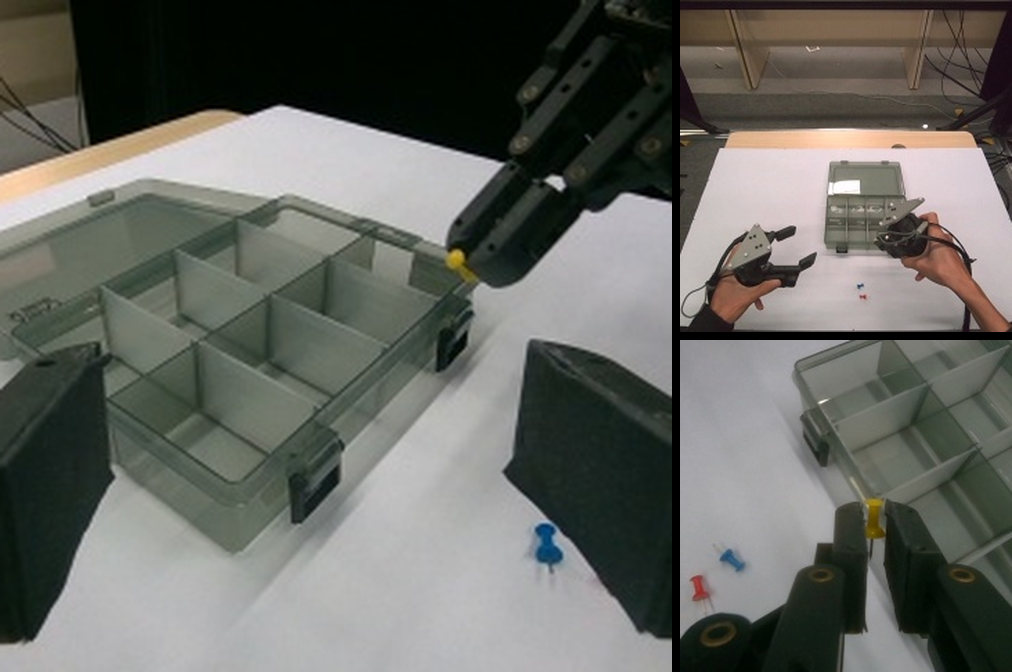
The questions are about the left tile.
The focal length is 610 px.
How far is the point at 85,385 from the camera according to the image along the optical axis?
8.5cm

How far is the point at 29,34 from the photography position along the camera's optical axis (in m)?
1.50

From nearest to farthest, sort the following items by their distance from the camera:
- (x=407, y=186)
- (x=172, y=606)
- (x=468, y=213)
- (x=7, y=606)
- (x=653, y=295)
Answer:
(x=7, y=606), (x=172, y=606), (x=468, y=213), (x=653, y=295), (x=407, y=186)

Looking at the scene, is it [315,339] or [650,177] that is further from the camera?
[315,339]

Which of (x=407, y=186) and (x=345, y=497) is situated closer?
(x=345, y=497)

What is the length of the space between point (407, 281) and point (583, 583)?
178 millimetres

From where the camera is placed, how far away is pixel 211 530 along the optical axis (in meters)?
0.22

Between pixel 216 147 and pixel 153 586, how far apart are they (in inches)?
17.24

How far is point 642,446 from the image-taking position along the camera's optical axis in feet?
0.25

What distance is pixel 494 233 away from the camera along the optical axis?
22.9 centimetres

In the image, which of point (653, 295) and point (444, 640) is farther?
point (653, 295)

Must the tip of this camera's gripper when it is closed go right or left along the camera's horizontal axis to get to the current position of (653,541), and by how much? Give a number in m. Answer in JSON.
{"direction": "right", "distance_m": 0.040}

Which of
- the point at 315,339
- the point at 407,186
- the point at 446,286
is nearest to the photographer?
the point at 315,339

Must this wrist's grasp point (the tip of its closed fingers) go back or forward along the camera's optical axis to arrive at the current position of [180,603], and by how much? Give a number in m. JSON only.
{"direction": "forward", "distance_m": 0.087}

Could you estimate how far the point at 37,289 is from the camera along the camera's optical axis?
1.113 ft

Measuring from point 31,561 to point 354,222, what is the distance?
30.8 centimetres

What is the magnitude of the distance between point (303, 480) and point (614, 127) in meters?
0.16

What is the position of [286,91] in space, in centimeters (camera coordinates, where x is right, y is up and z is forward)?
(-9.6, 47.1, 116.4)

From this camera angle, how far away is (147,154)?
1.715 ft

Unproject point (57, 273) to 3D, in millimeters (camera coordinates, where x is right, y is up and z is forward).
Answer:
(-171, 39, 356)

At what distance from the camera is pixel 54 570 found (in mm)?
74

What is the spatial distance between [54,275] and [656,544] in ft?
1.16

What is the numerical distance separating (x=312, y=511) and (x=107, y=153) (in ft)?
1.52

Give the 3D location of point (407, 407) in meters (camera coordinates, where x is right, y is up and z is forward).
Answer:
(0.033, -0.034, 0.293)

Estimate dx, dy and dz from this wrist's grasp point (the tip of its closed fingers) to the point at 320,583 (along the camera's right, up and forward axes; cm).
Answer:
(-0.2, -7.9, 10.0)

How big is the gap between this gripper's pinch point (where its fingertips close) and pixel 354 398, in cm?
13.5

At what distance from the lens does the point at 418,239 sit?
350 millimetres
